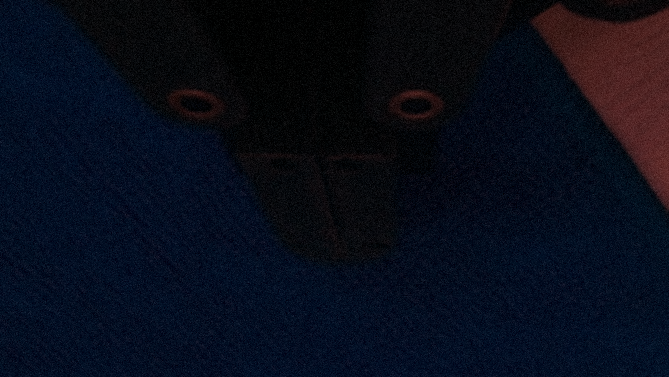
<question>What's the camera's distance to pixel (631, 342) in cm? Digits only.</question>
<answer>12.4</answer>
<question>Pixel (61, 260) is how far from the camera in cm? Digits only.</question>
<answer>14.1</answer>
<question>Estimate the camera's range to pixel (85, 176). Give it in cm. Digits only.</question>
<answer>13.3</answer>
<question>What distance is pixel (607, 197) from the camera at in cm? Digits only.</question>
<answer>11.0</answer>
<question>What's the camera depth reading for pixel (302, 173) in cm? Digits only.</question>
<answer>8.5</answer>
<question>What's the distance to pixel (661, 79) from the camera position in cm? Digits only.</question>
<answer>11.6</answer>
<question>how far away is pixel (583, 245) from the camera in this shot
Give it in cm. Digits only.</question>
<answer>11.7</answer>
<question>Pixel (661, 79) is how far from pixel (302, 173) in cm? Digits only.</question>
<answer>7.3</answer>
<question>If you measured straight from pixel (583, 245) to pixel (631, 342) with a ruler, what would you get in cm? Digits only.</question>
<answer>2.5</answer>
